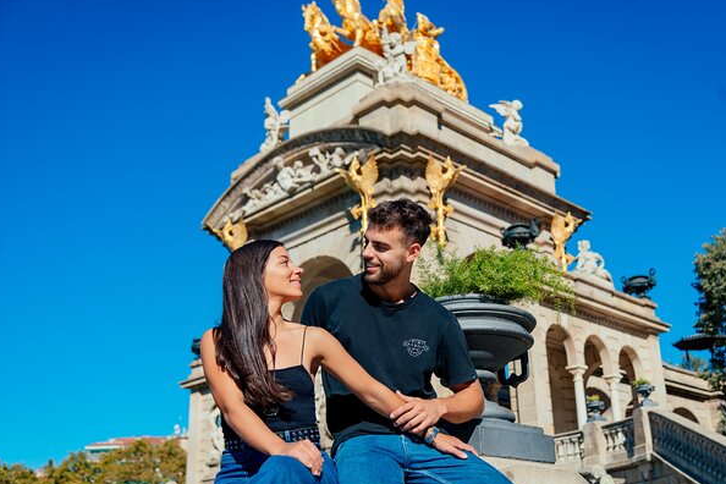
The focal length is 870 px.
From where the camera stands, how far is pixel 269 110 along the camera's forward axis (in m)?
30.5

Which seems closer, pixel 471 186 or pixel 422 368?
pixel 422 368

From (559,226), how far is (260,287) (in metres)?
24.2

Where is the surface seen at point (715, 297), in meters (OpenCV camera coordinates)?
(11.88, 1.87, 29.09)

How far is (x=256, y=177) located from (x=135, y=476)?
32760mm

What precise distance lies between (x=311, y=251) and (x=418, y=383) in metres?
20.6

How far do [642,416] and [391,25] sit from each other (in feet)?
59.9

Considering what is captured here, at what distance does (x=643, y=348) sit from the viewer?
89.4 feet

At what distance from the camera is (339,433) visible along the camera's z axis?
13.5ft

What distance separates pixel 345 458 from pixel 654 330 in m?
25.5

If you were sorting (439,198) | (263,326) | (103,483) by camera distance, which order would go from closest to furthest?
(263,326) → (439,198) → (103,483)

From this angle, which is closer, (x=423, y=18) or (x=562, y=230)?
(x=562, y=230)

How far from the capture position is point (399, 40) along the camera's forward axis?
27090 mm

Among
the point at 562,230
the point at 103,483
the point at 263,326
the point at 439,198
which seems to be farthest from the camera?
the point at 103,483

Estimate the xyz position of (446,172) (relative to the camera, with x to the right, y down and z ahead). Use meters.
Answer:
(2.18, -1.79, 22.55)

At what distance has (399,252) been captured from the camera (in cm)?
426

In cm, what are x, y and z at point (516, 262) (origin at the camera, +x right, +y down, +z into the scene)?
(159, 21, 897)

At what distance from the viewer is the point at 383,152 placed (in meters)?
22.6

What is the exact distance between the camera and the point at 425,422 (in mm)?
3879

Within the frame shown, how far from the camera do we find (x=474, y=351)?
24.9 feet

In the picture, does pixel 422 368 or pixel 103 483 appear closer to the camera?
pixel 422 368

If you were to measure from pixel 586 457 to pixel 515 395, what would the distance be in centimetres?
520

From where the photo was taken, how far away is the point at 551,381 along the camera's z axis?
88.5 ft
